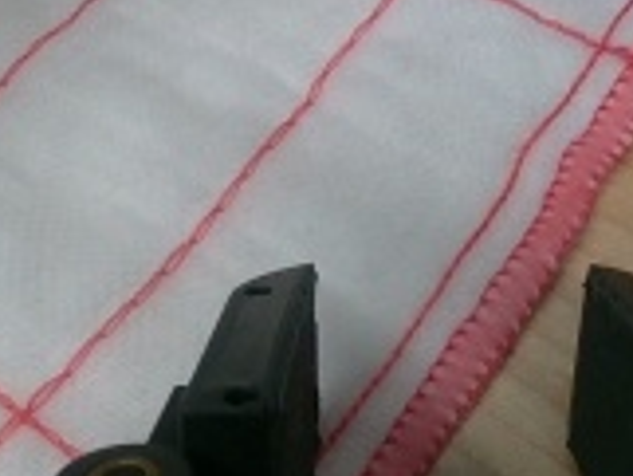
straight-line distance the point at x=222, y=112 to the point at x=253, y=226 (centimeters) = 2
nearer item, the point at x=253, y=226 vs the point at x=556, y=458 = point at x=556, y=458
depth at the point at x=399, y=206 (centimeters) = 13
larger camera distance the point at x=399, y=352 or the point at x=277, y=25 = point at x=277, y=25
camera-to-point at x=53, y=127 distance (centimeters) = 14
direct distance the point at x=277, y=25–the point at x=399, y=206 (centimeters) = 4
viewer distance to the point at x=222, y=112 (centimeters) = 14
